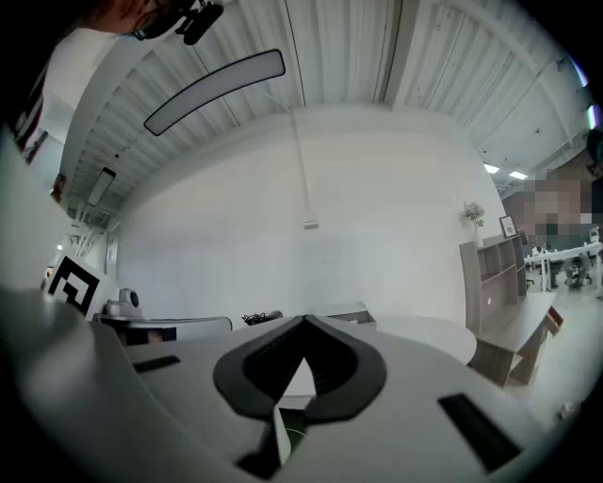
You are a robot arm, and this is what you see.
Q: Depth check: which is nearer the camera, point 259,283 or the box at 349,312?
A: The box at 349,312
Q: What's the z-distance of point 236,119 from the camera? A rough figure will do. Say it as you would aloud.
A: One hundred ten centimetres
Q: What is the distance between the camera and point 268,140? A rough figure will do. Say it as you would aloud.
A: One hundred five centimetres
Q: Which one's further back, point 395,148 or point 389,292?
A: Point 395,148
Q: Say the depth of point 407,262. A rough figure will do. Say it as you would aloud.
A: Seventy-two centimetres
